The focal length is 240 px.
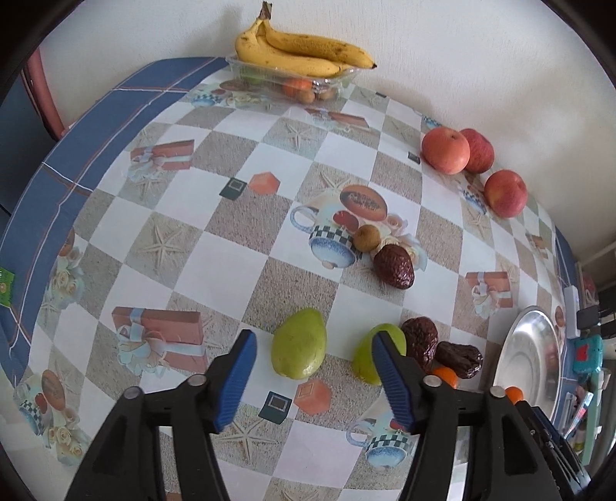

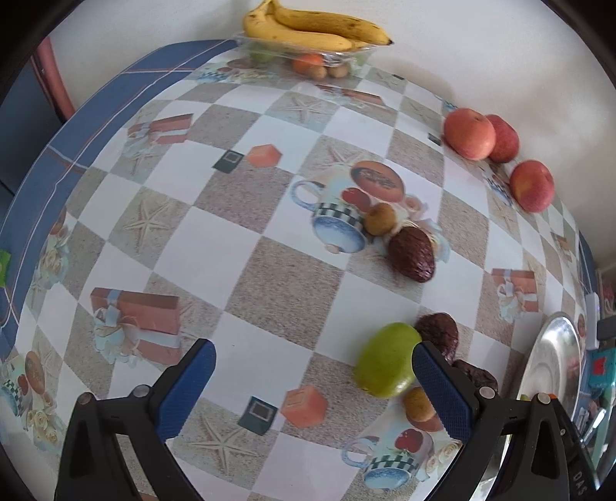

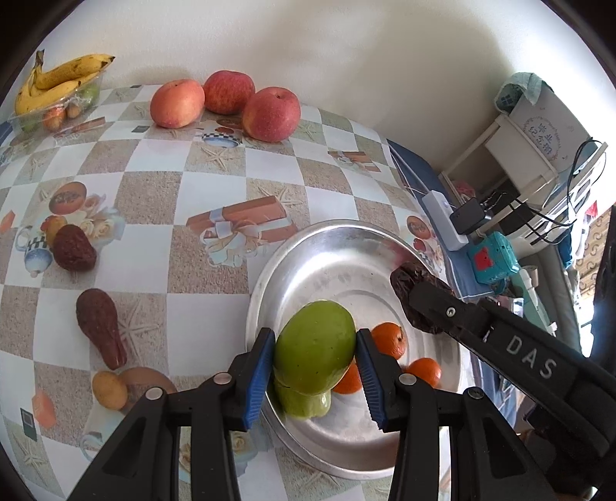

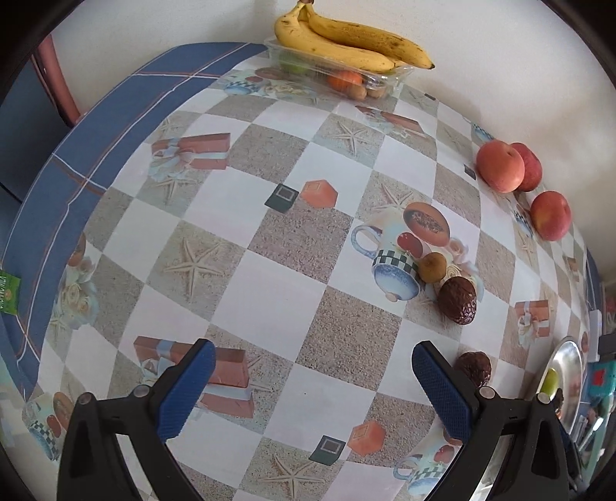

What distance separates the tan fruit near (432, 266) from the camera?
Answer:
16.7 cm.
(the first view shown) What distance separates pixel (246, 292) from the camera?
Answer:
18.5 cm.
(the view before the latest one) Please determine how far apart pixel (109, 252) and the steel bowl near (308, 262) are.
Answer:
17.2 cm.
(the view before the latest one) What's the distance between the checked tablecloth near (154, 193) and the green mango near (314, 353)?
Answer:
19.2 cm.
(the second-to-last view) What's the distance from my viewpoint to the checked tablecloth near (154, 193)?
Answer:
17.1 cm.
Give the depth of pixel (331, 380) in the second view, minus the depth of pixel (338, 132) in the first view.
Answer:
-11.7 cm.
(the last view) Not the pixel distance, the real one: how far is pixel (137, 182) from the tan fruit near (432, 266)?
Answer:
27.7 cm.
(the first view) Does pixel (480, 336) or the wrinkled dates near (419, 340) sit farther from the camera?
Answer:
Pixel (480, 336).
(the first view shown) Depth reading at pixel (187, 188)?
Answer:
20.2 cm.
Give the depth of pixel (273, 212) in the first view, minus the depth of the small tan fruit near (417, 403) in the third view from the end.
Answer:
8.2 cm.
